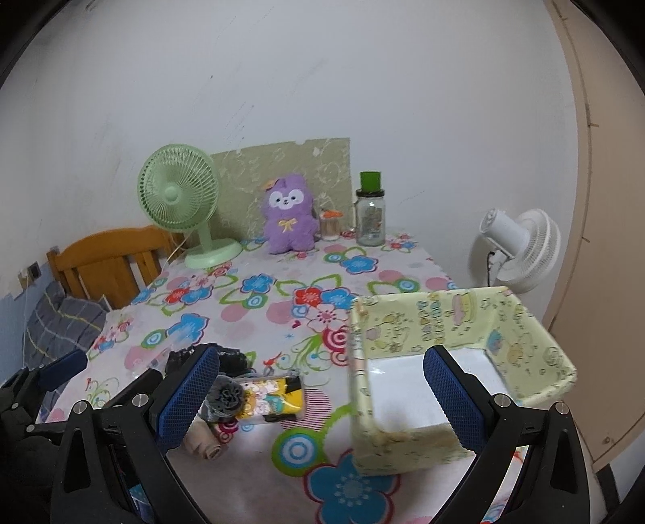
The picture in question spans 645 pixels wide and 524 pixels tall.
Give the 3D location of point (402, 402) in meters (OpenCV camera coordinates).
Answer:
(0.086, 0.132, 0.226)

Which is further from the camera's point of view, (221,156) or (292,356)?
(221,156)

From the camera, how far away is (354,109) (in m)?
0.576

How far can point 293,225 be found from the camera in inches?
23.69

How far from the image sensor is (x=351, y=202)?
708 millimetres

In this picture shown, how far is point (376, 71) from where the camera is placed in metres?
0.516

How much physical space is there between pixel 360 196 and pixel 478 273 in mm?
593

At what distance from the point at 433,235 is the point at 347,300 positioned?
1.628ft

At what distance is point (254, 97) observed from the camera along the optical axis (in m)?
0.551

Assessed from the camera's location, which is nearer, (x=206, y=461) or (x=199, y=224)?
(x=206, y=461)

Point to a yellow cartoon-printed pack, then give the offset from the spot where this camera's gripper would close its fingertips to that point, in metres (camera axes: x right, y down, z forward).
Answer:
(272, 396), offset (-0.051, 0.087, 0.103)

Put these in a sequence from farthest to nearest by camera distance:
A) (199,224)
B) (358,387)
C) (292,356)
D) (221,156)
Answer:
(221,156) → (199,224) → (292,356) → (358,387)

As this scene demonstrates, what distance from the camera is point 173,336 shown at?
35.6cm

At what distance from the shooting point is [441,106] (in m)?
0.554

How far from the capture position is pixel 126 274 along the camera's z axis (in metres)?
0.761

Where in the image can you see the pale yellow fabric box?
(460,362)

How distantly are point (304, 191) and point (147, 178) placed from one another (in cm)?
40.6

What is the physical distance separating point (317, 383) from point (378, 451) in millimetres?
162

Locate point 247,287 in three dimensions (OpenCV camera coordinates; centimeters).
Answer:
(-14.6, 2.2, 48.5)
